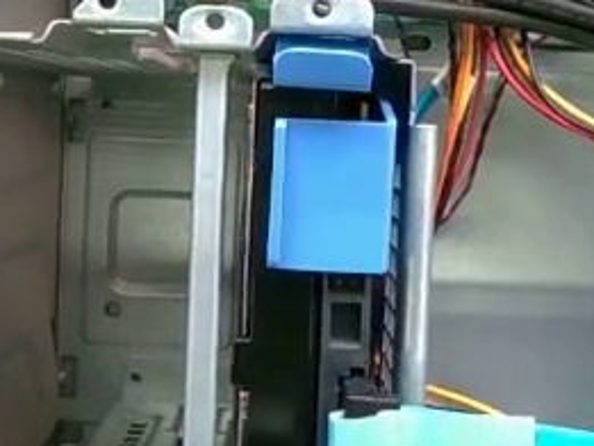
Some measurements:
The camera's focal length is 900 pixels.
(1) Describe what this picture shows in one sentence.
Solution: A close view inside a metal case shows a black component with a blue bracket-like piece on it, upright grey metal bars on either side, and a bundle of colored wires at the upper right.
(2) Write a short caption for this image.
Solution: Blue bracket and wires inside a metal case
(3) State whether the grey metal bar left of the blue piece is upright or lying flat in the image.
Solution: Upright
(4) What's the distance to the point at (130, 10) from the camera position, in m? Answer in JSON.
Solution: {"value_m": 0.149}
